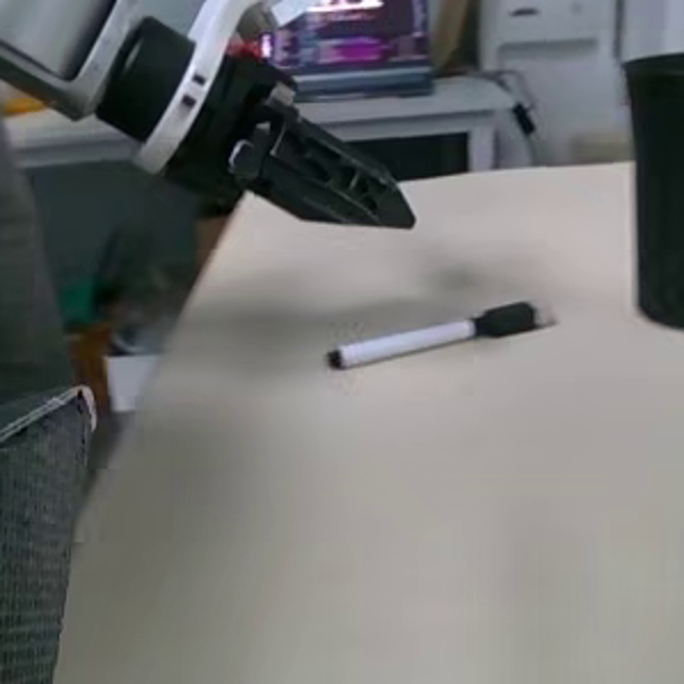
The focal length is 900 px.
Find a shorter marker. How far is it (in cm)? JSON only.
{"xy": [513, 319], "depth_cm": 41.5}
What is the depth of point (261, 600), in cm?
25.5
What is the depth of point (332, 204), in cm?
38.9
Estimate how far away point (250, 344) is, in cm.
43.4
